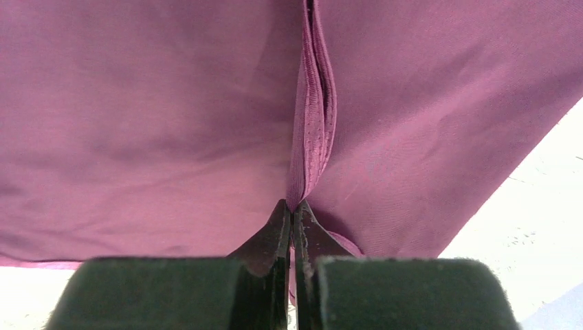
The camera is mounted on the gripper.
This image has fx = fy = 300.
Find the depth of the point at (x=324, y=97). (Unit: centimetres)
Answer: 13.4 centimetres
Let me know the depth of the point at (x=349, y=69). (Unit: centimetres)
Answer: 13.6 centimetres
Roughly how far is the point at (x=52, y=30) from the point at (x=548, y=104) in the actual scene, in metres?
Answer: 0.232 metres
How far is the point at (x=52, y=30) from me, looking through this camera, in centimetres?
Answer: 10.9 centimetres
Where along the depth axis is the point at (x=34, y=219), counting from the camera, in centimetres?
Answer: 15.3 centimetres
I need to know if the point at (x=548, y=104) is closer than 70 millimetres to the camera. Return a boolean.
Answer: False
